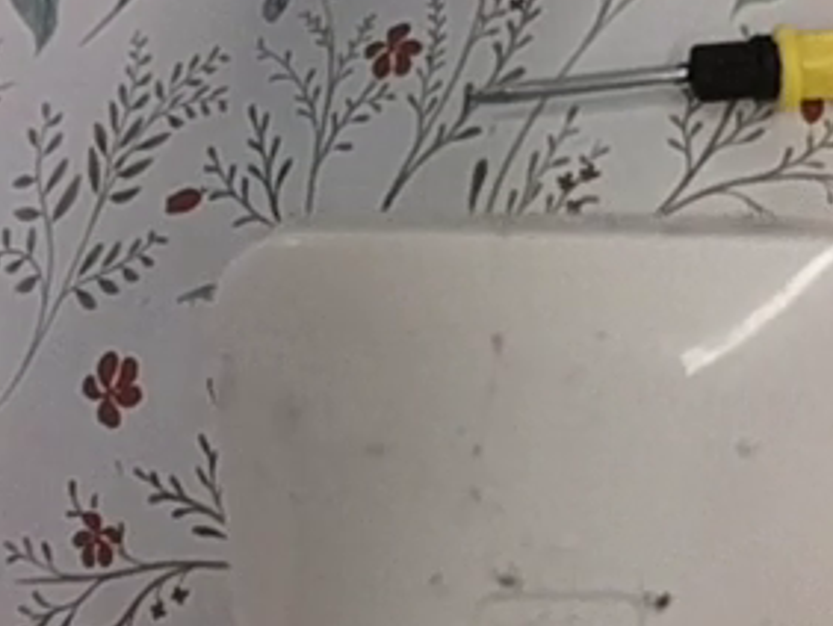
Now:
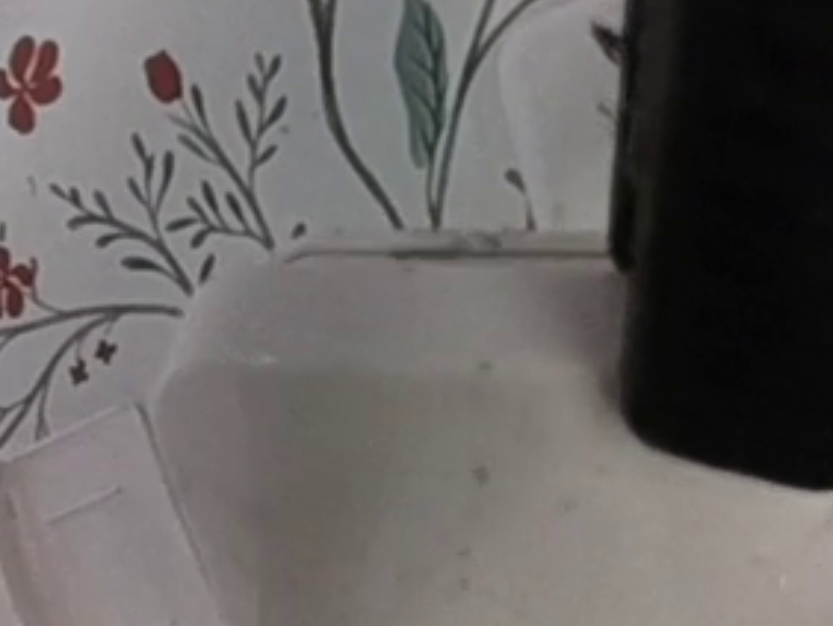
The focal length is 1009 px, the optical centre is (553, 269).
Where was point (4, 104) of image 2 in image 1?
[93, 404]
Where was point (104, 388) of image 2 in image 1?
[179, 622]
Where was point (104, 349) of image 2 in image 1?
[179, 593]
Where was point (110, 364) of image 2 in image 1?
[183, 604]
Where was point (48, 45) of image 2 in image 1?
[129, 361]
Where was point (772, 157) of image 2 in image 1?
moved
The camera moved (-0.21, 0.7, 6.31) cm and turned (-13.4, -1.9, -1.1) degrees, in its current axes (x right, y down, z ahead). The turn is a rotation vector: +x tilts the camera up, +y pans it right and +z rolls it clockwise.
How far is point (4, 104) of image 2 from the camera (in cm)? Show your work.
Match in image 1: (93, 404)
Lens distortion: too large to triangulate
Depth by eye ≈ 16.1 cm
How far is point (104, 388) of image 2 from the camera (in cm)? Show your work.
Match in image 1: (179, 622)
Lens distortion: too large to triangulate
Depth by eye ≈ 15.5 cm
